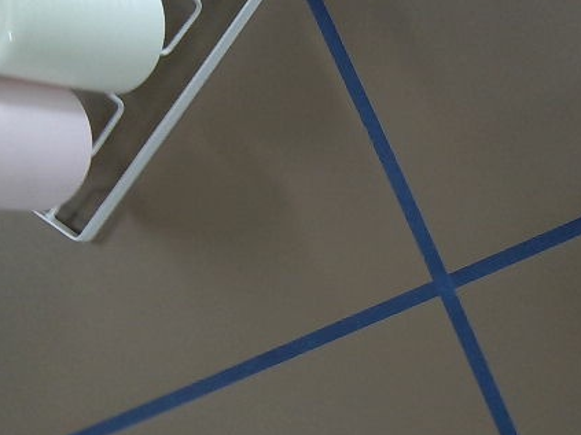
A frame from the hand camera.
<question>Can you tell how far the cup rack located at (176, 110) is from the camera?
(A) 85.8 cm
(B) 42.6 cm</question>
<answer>(B)</answer>
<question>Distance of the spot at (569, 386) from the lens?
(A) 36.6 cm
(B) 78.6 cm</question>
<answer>(A)</answer>
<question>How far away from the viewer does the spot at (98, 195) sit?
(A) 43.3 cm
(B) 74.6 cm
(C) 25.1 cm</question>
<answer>(A)</answer>
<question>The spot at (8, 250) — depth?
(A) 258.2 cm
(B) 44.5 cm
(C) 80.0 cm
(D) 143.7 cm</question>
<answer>(B)</answer>
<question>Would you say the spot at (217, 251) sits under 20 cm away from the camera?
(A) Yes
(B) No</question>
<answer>(B)</answer>
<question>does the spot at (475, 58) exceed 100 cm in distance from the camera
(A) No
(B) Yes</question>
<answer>(A)</answer>
